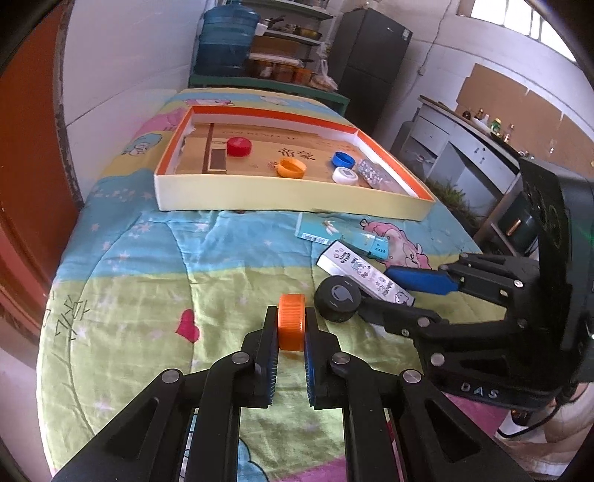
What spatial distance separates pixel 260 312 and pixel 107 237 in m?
0.130

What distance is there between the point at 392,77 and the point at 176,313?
256.9 centimetres

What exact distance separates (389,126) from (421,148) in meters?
0.923

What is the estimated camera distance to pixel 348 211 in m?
0.218

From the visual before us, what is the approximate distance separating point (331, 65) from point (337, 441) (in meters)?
2.473

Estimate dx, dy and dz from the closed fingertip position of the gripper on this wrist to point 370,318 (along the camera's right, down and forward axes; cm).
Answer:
(5.1, 0.7, 0.9)

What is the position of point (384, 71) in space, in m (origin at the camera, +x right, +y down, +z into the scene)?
(0.895, -1.769, 1.551)

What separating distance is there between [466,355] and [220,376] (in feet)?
0.346

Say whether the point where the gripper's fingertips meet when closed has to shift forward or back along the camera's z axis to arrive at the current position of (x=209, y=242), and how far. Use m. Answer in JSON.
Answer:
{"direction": "forward", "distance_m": 0.023}

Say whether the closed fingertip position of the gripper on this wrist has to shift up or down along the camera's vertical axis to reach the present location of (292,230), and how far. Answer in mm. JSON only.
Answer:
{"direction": "up", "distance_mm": 54}

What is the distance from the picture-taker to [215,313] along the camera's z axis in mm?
123

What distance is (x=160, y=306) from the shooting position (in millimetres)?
114

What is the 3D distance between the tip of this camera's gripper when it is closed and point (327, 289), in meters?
0.027

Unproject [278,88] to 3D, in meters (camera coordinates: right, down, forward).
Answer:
(-0.067, -0.789, 0.884)

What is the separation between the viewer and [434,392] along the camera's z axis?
0.054 m

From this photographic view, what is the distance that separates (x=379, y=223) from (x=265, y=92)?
66.9cm

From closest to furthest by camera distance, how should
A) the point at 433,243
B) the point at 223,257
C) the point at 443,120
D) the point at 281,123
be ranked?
the point at 223,257
the point at 433,243
the point at 281,123
the point at 443,120

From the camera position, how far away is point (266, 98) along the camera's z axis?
21.40 inches

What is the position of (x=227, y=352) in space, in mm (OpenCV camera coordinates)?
(-34, 52, 110)

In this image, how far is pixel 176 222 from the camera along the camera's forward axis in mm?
159

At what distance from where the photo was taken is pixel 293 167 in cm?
24.4

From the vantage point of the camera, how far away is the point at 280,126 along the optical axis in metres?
0.341

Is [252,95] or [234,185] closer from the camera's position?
[234,185]

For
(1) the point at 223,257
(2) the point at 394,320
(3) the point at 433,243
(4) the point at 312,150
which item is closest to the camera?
(2) the point at 394,320

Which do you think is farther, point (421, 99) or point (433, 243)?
point (421, 99)

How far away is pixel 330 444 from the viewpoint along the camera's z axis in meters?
0.087

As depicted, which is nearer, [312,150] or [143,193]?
[143,193]
